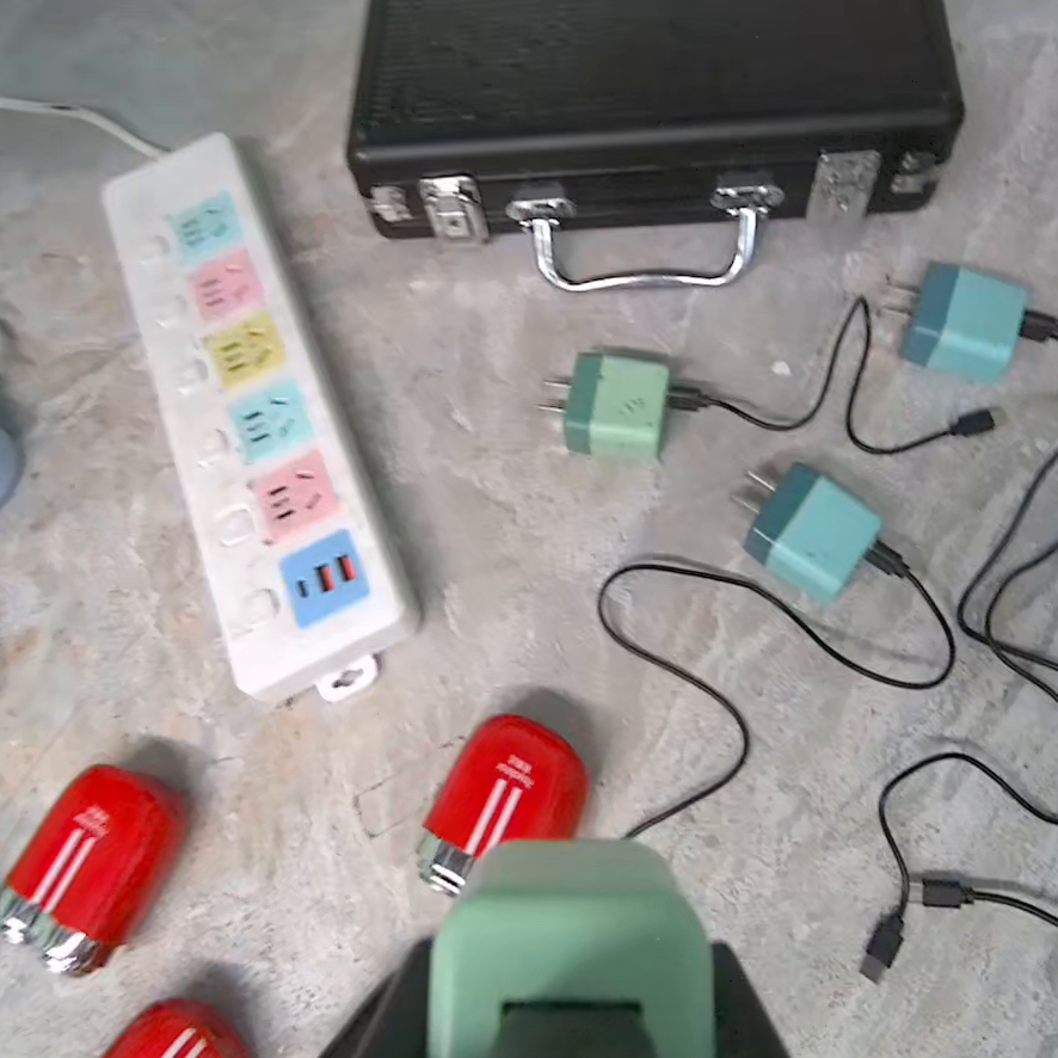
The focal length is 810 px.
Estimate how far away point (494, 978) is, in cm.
7.3
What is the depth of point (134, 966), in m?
0.34
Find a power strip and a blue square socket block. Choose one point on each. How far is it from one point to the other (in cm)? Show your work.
Power strip: pixel (303, 573), depth ≈ 35.8 cm
Blue square socket block: pixel (972, 305), depth ≈ 38.4 cm
Gap in the image plane ≈ 33.2 cm
Depth gap = 38.4 − 35.8 = 2.6 cm
Straight-line distance = √(gap in the image plane² + depth gap²) = √(33.2² + 2.6²) = 33.3 cm
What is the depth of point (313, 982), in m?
0.33
